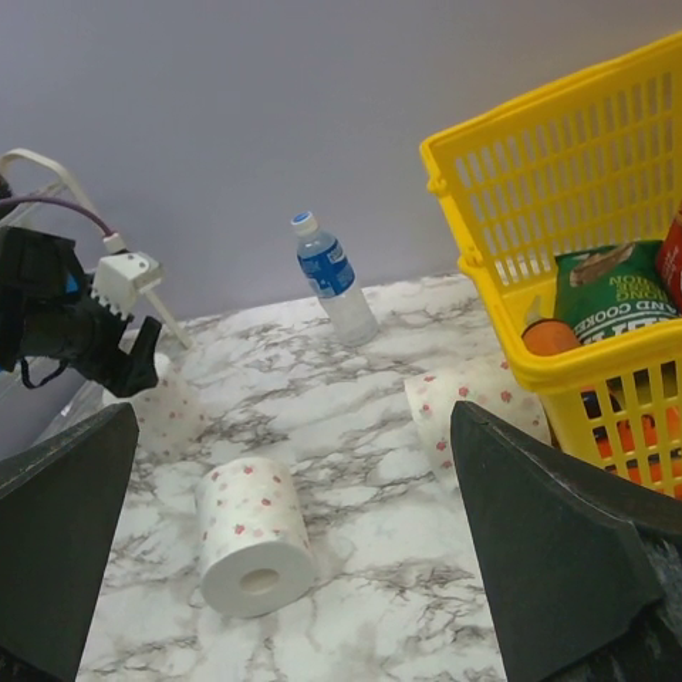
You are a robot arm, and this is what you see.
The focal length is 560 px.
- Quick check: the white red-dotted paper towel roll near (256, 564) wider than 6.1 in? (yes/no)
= no
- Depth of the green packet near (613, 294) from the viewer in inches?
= 22.4
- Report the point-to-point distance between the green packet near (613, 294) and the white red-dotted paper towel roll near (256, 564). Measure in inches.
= 17.5
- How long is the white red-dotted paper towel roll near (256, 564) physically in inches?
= 5.9
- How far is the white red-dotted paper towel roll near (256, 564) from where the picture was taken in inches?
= 20.1
